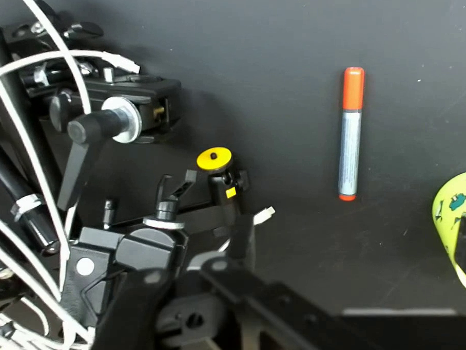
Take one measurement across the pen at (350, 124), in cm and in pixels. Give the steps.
Real size ≈ 13.1 cm
Endpoints: (346, 201), (354, 66)
Apparent size = √((354 - 346)² + (201 - 66)²) = 135 px
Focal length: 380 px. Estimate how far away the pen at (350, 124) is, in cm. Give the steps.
Depth = focal length × real size / apparent size = 380 × 13.1 / 135 = 36.9 cm
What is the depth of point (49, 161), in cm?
33.7
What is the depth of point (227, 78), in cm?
37.0
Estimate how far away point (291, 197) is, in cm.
41.0
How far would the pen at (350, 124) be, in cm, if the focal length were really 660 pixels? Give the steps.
Depth = focal length × real size / apparent size = 660 × 13.1 / 135 = 64.0 cm
